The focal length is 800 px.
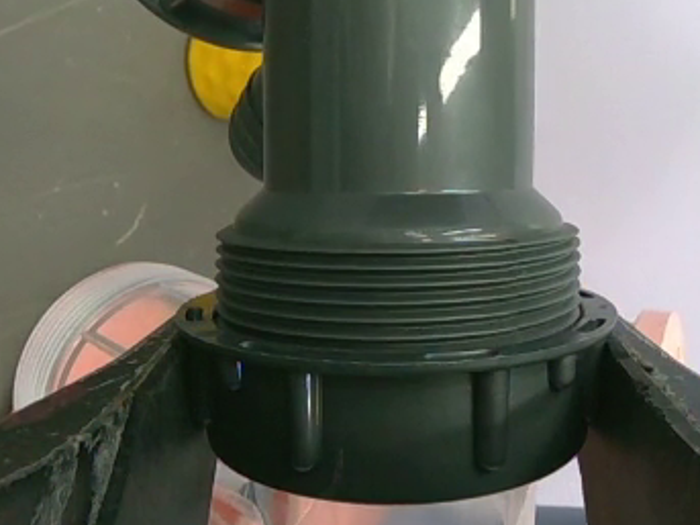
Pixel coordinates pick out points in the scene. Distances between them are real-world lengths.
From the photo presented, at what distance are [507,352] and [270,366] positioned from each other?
0.032 m

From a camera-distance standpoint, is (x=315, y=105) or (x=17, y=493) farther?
(x=315, y=105)

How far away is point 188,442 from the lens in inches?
4.63

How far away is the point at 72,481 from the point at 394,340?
0.043 meters

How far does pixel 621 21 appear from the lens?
616mm

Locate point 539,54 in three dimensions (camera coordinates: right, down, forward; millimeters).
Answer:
(160, -175, 652)

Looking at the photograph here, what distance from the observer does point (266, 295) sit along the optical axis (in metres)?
0.113

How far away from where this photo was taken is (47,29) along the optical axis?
0.499 meters

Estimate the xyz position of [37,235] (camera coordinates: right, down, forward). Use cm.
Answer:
(-18.8, -1.7, 50.2)

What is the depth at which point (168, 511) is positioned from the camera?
10.8cm

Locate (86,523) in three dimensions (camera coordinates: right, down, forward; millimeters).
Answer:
(-26, 25, 83)

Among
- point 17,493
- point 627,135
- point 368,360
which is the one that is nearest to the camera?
point 17,493

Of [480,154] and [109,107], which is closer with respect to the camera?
[480,154]

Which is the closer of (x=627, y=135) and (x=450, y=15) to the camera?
(x=450, y=15)

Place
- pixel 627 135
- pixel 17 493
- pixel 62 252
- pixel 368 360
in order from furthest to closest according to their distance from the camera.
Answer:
1. pixel 627 135
2. pixel 62 252
3. pixel 368 360
4. pixel 17 493

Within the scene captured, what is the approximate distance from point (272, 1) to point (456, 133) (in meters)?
0.035

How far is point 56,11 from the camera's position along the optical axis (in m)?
0.502

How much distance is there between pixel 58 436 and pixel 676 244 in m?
0.626

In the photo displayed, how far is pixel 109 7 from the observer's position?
540mm

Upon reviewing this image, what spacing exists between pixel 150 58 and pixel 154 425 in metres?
0.517

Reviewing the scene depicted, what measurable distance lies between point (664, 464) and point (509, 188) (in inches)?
1.83

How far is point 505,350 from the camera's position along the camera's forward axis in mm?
109

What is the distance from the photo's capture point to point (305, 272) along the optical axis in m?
0.111
